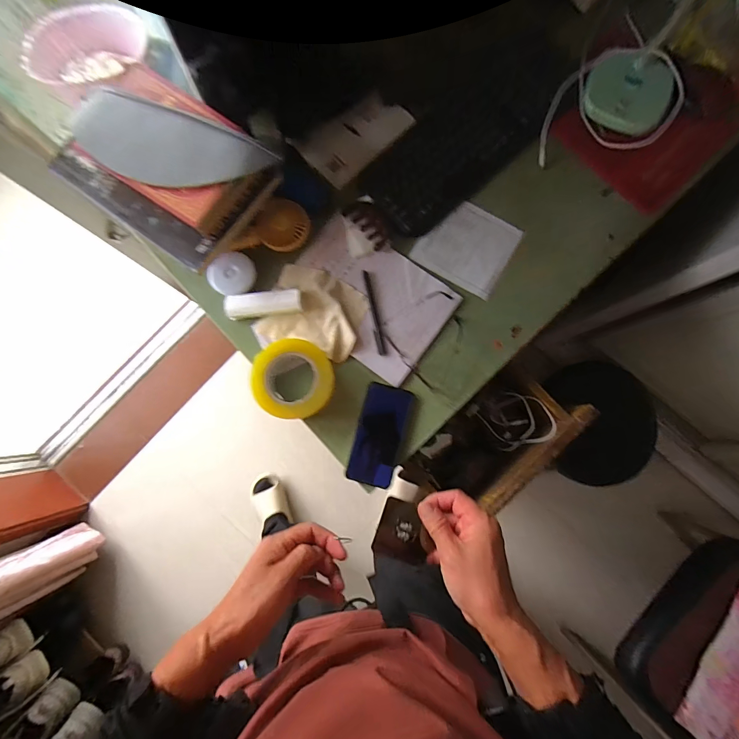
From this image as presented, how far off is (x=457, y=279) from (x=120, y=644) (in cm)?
150.6

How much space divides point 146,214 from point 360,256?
32.6cm

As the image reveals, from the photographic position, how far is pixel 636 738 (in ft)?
1.01

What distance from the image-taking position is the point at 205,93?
1.738ft

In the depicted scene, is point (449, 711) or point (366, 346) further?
point (366, 346)

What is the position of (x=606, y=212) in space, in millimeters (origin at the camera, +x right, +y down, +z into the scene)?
(409, -272, 639)

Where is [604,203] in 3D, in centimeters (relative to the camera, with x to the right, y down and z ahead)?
(40.3, -28.5, 63.5)

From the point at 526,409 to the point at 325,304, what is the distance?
0.41 meters

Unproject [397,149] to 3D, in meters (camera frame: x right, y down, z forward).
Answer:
(0.048, -0.375, 0.631)

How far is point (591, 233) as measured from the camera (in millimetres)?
650

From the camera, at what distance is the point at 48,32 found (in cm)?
88.5

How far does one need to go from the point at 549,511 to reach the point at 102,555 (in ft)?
4.83

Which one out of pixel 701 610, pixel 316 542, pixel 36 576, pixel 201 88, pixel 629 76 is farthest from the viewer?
pixel 36 576

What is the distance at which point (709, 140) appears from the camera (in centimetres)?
63.7

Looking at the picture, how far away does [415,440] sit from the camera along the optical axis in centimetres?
60.0

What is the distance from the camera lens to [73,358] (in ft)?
5.67

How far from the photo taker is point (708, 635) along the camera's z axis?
2.825 feet

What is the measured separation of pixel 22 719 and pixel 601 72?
1902 mm

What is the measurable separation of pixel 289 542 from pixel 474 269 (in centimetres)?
50.7

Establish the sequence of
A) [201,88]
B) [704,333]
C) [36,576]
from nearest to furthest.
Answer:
[201,88] → [36,576] → [704,333]

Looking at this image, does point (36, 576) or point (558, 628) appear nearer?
point (36, 576)

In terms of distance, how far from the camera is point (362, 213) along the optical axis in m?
0.63
